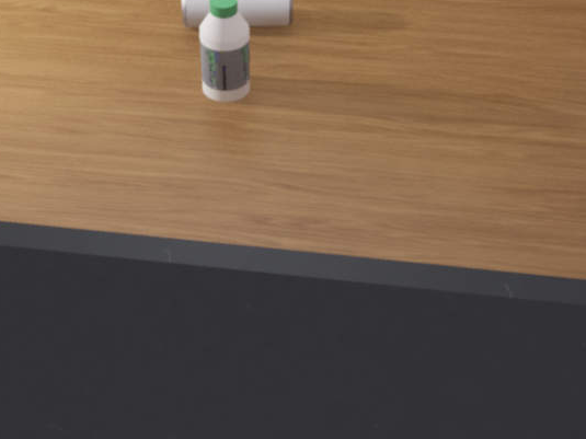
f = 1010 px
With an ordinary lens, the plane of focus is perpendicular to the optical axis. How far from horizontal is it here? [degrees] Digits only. 46
